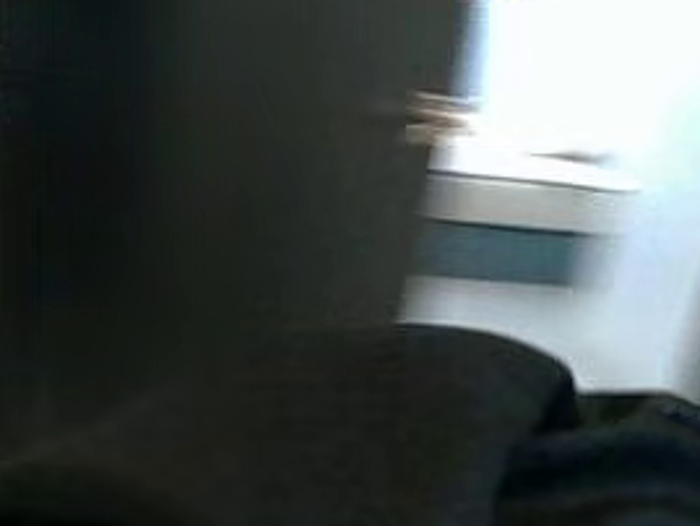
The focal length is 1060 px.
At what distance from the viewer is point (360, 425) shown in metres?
0.09

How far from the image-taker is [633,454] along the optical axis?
115 millimetres

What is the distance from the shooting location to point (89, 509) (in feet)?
0.28

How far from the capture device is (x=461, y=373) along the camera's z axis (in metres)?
0.10

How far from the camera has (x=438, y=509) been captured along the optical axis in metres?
0.08

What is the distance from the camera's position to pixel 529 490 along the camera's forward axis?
4.33 inches

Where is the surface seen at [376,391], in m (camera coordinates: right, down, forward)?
(0.002, 0.012, 0.096)

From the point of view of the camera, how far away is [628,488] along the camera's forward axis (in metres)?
0.11

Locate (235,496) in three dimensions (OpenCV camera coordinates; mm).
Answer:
(-9, 18, 81)

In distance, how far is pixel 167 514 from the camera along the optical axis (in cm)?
8.0

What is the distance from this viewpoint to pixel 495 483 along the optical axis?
87 mm
